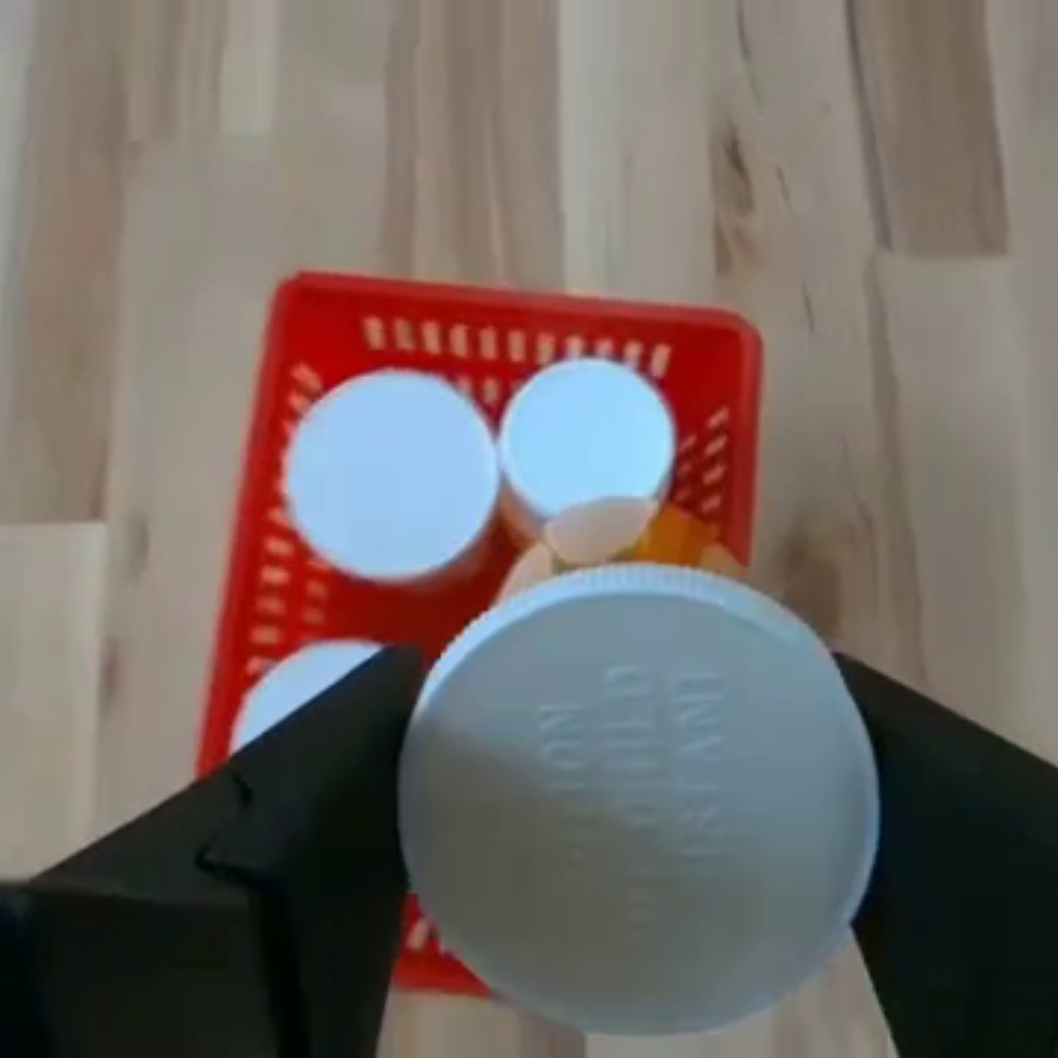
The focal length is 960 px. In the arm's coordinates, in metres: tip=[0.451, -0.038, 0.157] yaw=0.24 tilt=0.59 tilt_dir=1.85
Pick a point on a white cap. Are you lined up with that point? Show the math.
White cap: at (639, 794)
Going straight down, the gripper lands at: (629, 703)
Gap right in the picture ≈ 0.000 m
Gap up in the picture ≈ -0.010 m
Picture right, in the arm's axes = (cos(yaw), sin(yaw)) = (cos(0.24), sin(0.24)) = (0.971, 0.238)
Picture up, in the arm's axes = (-sin(yaw), cos(yaw)) = (-0.238, 0.971)
Move = gap right × picture right + gap up × picture up = 0.000 × (0.971, 0.238) + (-0.010) × (-0.238, 0.971) = (0.002, -0.010) m
Target = tip + move = (0.451, -0.038) + (0.002, -0.010) = (0.453, -0.048) m
Length of the move = √(0.002² + (-0.010)²) = 0.010 m
Lined up (within 0.02 m)? 0.010 < 0.02, so yes
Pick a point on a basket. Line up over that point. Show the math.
Basket: at (721, 348)
Going straight down, the gripper lands at: (629, 703)
Gap right in the picture ≈ 0.029 m
Gap up in the picture ≈ 0.088 m
Picture right, in the arm's axes = (cos(yaw), sin(yaw)) = (cos(0.24), sin(0.24)) = (0.971, 0.238)
Picture up, in the arm's axes = (-sin(yaw), cos(yaw)) = (-0.238, 0.971)
Move = gap right × picture right + gap up × picture up = 0.029 × (0.971, 0.238) + 0.088 × (-0.238, 0.971) = (0.007, 0.092) m
Target = tip + move = (0.451, -0.038) + (0.007, 0.092) = (0.458, 0.054) m
Length of the move = √(0.007² + 0.092²) = 0.092 m
Lined up to begin with (within 0.02 m)? 0.092 ≥ 0.02, so no
